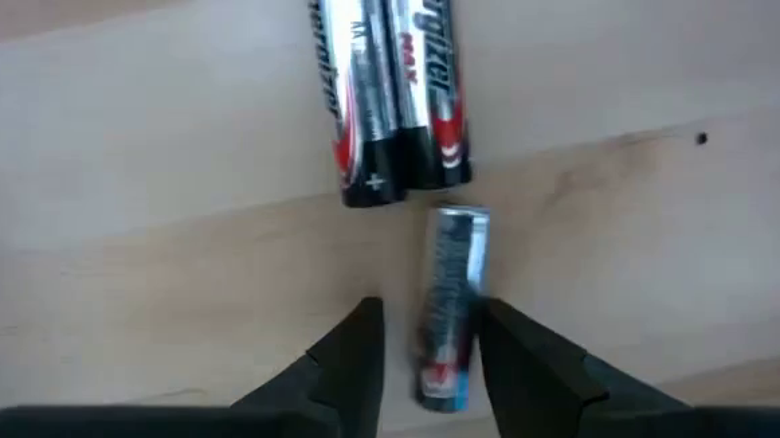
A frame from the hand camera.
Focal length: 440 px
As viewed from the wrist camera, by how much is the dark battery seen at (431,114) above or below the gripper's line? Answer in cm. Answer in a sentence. Aligning the fingers with the dark battery seen at (431,114), as seen in the wrist camera, takes a vertical move of 5.0cm up.
